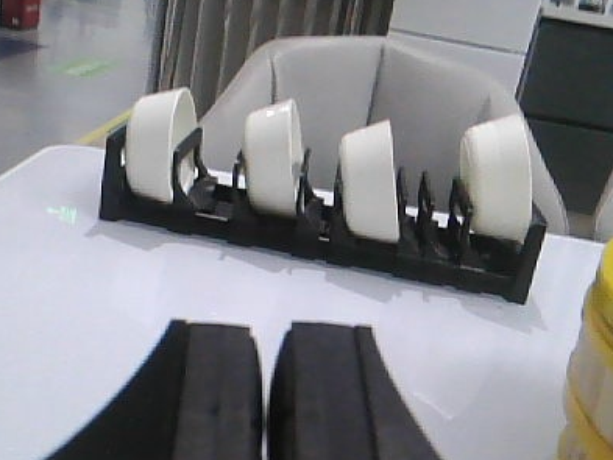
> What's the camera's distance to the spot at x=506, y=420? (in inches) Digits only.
20
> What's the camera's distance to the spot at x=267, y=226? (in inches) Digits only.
28
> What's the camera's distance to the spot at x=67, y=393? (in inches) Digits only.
18
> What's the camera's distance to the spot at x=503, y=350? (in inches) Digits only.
24
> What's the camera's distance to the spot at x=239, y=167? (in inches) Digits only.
30
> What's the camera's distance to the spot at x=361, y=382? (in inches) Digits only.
4
